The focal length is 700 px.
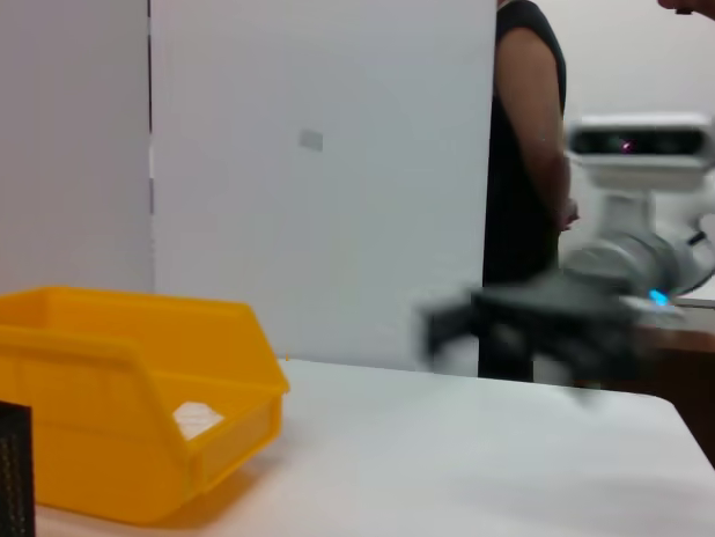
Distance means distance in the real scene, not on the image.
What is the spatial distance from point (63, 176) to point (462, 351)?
0.464 m

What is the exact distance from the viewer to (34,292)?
564 mm

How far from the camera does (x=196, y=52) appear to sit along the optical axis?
32.80 inches

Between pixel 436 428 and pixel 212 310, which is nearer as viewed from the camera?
pixel 212 310

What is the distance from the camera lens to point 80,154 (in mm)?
719

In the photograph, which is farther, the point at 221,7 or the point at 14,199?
the point at 221,7

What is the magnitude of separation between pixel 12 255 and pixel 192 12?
36.8cm

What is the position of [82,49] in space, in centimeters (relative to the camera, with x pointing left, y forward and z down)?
(27.5, 71.3, -22.0)

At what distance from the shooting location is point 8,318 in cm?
53.5

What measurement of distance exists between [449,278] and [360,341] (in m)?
0.130

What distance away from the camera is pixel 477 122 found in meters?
0.784

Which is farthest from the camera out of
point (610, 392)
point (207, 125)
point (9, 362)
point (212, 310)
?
point (207, 125)

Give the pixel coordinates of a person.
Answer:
(523, 166)

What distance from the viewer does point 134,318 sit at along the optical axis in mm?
554

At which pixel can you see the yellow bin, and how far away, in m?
(117, 397), 0.412 m

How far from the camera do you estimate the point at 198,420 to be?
494 millimetres

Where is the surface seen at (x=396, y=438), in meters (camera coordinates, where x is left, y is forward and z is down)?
(-0.033, 0.596, 0.143)

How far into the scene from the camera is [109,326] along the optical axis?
0.561 metres

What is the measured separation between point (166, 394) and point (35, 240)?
0.747ft
